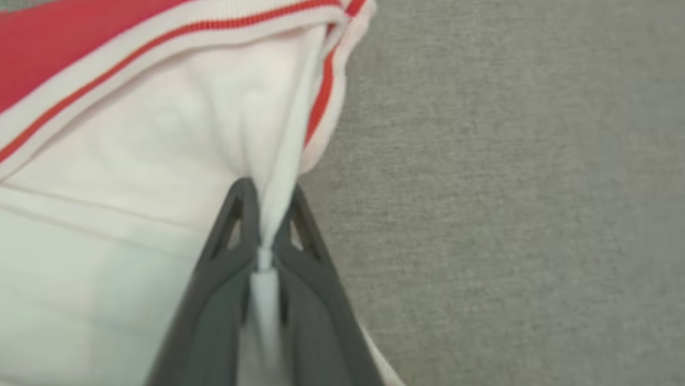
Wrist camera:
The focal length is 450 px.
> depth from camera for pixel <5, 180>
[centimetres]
12.0 centimetres
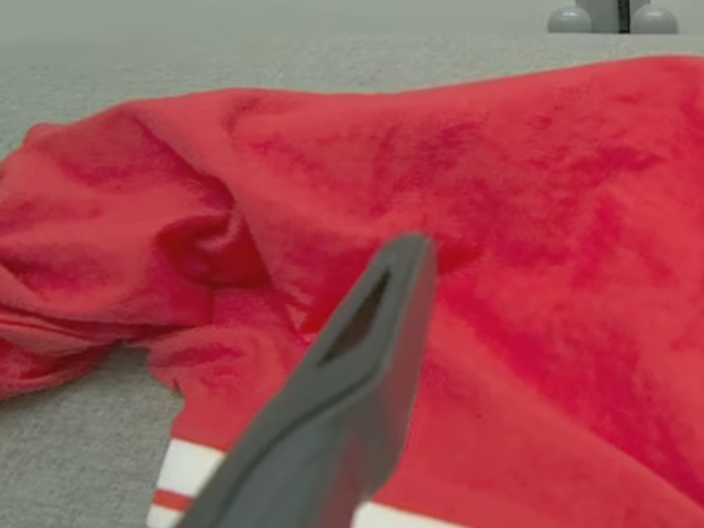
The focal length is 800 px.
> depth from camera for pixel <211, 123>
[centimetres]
22.9 centimetres
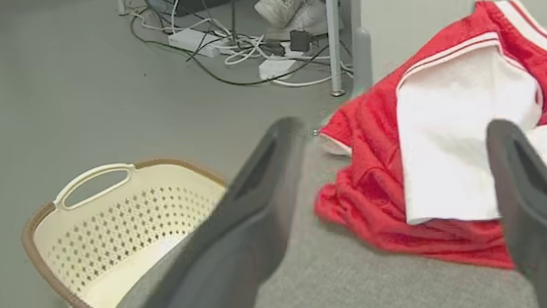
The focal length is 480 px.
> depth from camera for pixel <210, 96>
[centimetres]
152.3 centimetres
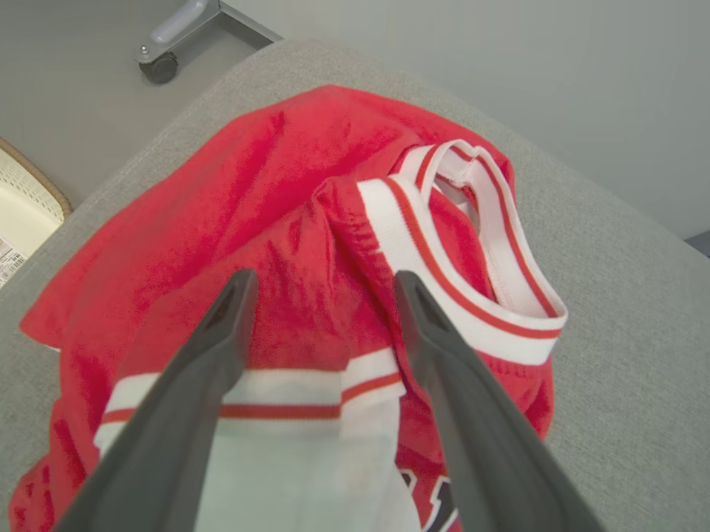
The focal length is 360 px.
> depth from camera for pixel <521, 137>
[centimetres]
31.0 centimetres
